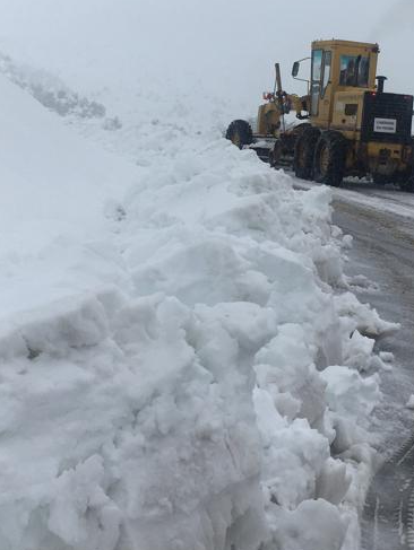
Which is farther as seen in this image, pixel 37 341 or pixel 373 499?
pixel 373 499

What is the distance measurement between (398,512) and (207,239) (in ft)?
5.17

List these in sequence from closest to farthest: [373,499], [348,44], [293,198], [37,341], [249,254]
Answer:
[37,341] → [373,499] → [249,254] → [293,198] → [348,44]

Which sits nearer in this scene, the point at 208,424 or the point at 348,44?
the point at 208,424

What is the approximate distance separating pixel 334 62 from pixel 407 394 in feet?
44.8

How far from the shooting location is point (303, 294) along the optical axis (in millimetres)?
4988

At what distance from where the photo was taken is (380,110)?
16.7 metres

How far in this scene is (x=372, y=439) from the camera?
4.41 meters

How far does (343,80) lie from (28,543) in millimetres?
16474

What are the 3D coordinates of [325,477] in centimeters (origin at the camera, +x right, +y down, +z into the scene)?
(50, 84, 340)

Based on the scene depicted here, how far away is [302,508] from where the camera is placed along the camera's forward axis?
3.03 m

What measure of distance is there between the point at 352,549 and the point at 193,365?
1.26 metres

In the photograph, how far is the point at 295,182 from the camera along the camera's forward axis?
1624 cm

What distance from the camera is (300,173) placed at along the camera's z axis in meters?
17.6

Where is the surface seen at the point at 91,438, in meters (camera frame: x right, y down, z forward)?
(-0.33, 0.47, 2.42)

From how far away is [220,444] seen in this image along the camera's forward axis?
8.58 feet

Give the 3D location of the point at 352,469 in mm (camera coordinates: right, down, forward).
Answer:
(717, 943, 3939)

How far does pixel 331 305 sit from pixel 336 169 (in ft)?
38.2

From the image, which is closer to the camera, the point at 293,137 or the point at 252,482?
the point at 252,482

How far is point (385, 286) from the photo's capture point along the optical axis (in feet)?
26.1

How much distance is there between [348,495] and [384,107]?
14132mm

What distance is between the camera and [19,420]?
92.3 inches

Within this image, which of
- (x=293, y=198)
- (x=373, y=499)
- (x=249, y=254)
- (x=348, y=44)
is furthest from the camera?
(x=348, y=44)
